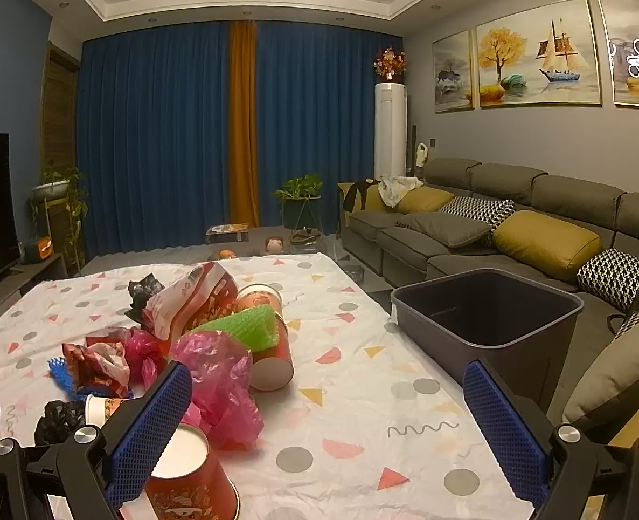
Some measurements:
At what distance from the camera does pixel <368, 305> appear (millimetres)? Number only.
564

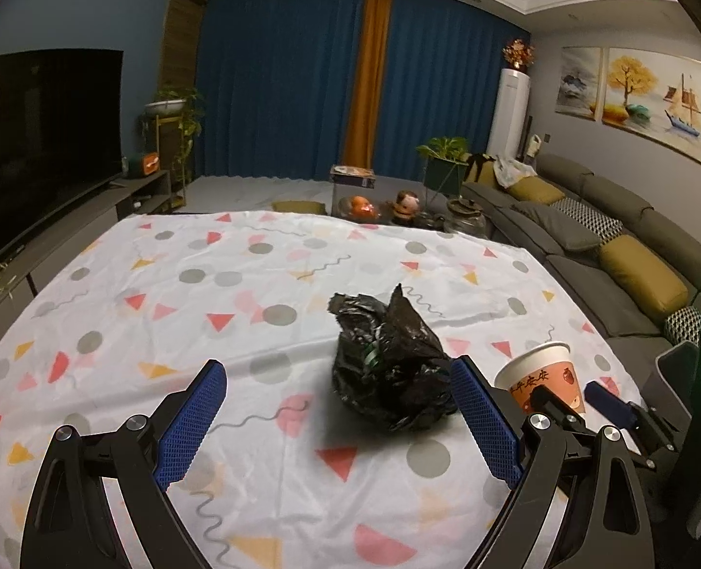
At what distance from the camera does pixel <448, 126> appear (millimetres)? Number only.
2776

